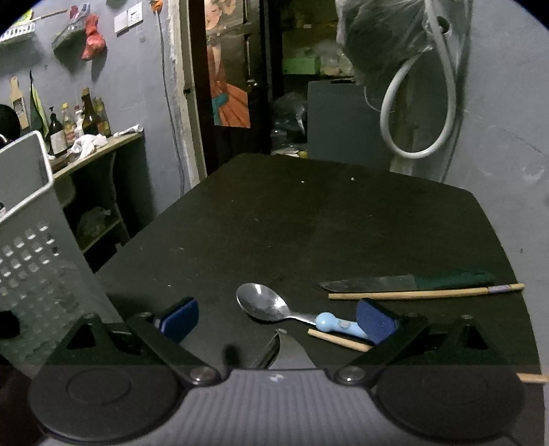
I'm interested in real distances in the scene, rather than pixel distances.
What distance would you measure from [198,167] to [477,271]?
37.16 inches

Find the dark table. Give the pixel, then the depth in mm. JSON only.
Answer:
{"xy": [309, 213], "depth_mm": 325}

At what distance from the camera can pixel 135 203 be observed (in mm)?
1142

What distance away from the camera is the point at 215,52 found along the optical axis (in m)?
1.37

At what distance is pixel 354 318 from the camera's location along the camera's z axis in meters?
0.20

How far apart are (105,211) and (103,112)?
1.563 ft

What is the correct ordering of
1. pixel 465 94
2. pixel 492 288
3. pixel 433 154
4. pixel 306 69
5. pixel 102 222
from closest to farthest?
1. pixel 492 288
2. pixel 465 94
3. pixel 433 154
4. pixel 102 222
5. pixel 306 69

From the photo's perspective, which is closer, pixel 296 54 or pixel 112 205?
pixel 112 205

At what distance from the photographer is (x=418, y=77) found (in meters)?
0.46

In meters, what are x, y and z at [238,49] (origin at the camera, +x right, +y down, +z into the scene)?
(-0.248, -1.180, 1.266)

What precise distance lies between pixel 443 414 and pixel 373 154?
3.530 feet

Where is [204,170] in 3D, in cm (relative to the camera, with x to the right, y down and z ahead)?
(-29.4, -27.0, 96.9)

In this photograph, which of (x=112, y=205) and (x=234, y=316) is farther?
(x=112, y=205)

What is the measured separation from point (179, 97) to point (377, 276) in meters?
0.87

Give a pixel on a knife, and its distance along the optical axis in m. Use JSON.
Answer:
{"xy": [371, 284], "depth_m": 0.222}

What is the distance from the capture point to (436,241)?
0.881 ft

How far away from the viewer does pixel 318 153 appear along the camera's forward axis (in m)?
1.11

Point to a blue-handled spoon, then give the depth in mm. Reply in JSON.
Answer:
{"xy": [264, 304], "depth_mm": 209}

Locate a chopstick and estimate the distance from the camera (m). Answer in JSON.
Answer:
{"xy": [425, 293], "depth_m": 0.201}

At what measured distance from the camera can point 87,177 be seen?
90.7cm

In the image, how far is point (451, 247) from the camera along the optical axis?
0.26 metres
